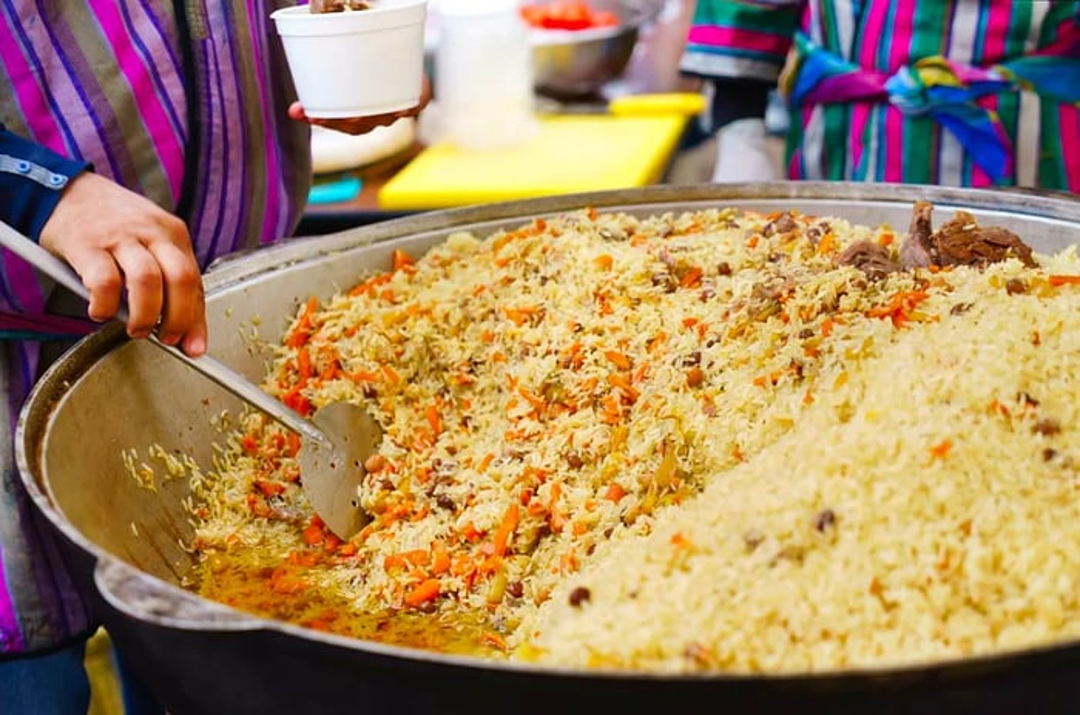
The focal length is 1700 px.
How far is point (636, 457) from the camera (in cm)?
111.4
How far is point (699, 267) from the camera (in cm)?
126.1
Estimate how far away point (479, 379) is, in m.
1.256
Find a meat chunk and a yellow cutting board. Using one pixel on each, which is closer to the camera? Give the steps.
Meat chunk: at (958, 243), depth ≈ 119.5 cm
Yellow cutting board: at (542, 162), depth ≈ 219.0 cm
Compare the depths: 119.5 < 219.0
Closer to the camera: meat chunk
